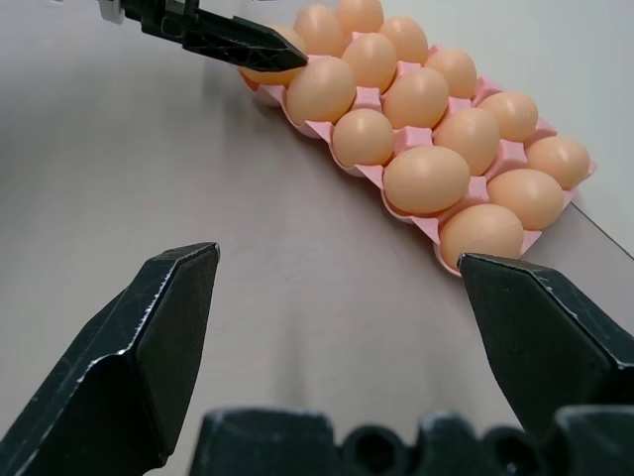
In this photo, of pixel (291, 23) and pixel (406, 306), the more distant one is pixel (291, 23).
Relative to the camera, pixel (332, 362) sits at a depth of 212 millimeters.
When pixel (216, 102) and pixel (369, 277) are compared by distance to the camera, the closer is pixel (369, 277).
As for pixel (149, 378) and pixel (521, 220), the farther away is pixel (521, 220).
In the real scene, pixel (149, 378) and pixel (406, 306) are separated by 192 millimeters, point to point.
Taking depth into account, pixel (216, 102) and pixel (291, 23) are 120 millimeters apart.
